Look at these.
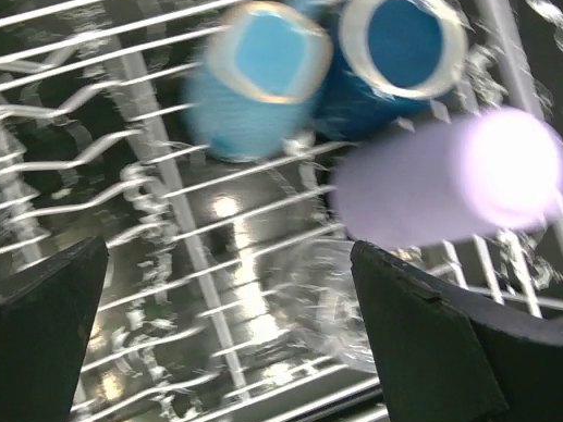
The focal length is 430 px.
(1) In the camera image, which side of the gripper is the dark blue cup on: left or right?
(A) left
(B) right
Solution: B
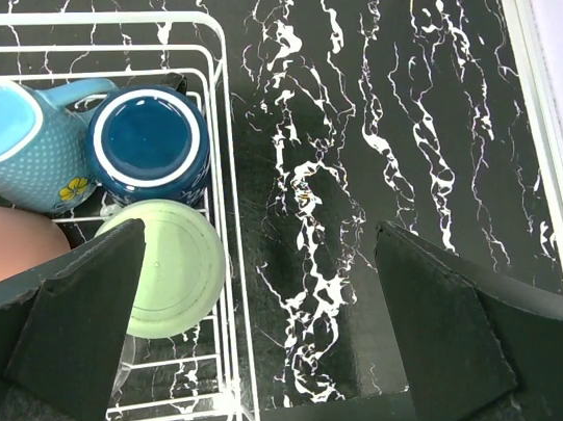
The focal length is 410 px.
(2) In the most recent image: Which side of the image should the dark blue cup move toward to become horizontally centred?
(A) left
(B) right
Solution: B
